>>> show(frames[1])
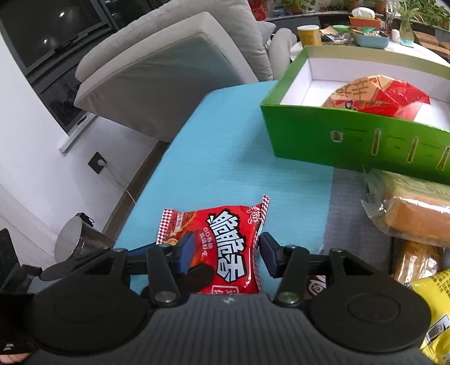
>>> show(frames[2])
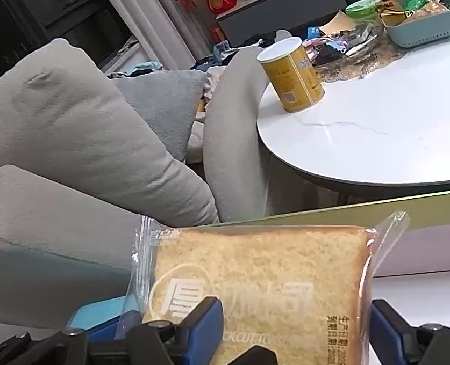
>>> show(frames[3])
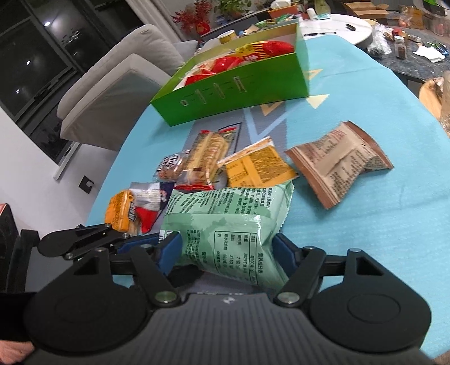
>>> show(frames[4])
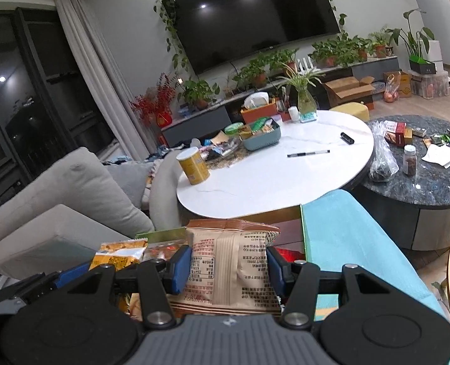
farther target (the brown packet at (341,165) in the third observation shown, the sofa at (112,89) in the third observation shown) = sofa
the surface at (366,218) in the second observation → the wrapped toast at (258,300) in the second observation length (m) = 0.099
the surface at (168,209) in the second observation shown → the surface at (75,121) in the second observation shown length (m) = 0.170
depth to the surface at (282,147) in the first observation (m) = 0.203
